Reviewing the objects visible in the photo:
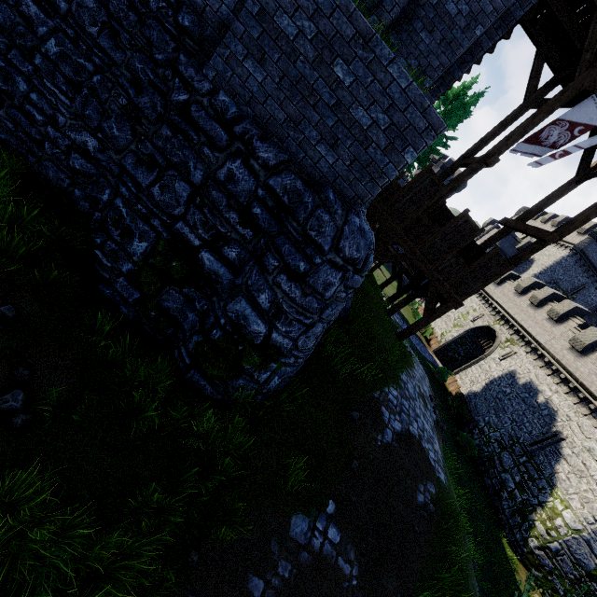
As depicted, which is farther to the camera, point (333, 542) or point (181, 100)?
point (333, 542)

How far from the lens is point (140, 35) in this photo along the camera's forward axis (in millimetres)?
4898

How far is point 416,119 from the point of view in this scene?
15.5 ft

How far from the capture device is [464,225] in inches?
438

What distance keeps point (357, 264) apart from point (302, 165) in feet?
6.62

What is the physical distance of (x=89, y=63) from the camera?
503 centimetres

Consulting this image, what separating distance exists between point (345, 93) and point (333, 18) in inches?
38.5

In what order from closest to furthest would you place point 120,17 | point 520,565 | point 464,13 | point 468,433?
point 120,17 < point 464,13 < point 520,565 < point 468,433

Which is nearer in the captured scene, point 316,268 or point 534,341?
point 316,268

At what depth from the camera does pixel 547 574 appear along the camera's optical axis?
1552 centimetres

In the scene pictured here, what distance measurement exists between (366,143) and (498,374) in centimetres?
2755

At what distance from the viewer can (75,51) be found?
502 centimetres

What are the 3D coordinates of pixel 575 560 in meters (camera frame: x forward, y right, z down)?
(15.03, 13.93, 13.18)

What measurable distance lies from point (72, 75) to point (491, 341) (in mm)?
34669

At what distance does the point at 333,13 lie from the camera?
4.40 metres

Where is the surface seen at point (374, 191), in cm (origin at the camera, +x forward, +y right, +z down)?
(525, 134, -188)

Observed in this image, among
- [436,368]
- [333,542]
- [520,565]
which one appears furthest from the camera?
[436,368]

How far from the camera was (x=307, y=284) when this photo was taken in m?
5.36

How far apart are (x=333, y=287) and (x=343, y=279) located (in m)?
0.26

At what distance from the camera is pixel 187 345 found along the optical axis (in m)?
5.85

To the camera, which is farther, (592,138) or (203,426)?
(592,138)

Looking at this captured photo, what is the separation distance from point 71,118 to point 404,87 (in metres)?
5.70

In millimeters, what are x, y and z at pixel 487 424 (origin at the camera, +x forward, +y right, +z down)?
(22859, 14466, 9680)
